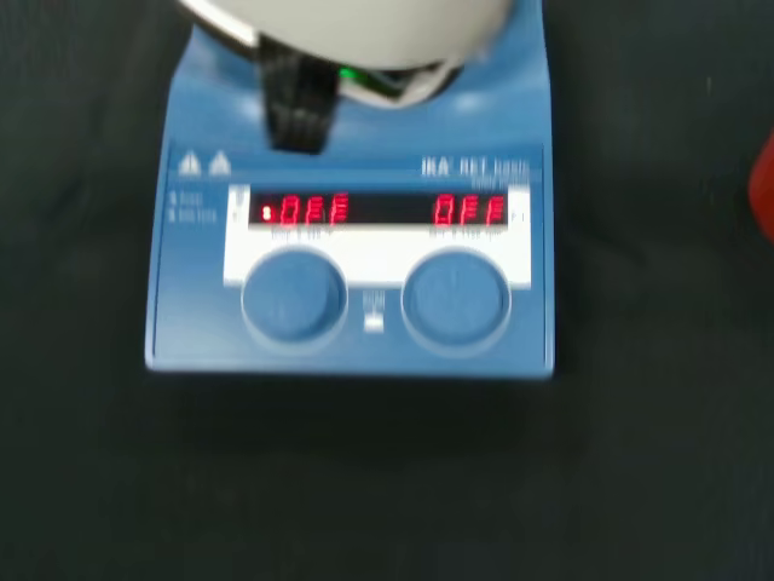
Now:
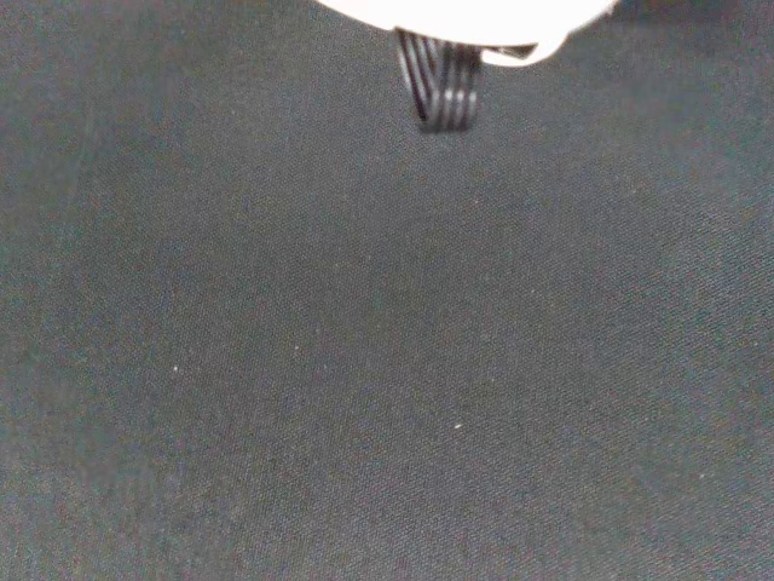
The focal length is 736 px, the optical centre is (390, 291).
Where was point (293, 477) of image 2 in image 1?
out of view
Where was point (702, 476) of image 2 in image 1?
out of view
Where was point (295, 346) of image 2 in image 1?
out of view
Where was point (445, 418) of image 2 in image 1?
out of view
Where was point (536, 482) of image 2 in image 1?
out of view
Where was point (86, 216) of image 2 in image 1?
out of view
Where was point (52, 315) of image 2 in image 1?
out of view
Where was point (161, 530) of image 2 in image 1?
out of view
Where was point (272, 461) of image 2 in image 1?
out of view
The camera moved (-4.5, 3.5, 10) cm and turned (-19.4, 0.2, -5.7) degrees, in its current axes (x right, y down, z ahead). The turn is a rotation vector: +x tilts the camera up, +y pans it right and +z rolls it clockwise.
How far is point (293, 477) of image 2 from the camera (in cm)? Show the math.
Same point in image 1: out of view, so can't triangulate
Depth by eye: about 17.5 cm
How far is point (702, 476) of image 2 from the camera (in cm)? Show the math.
Same point in image 1: out of view, so can't triangulate
Depth by eye: about 17.6 cm
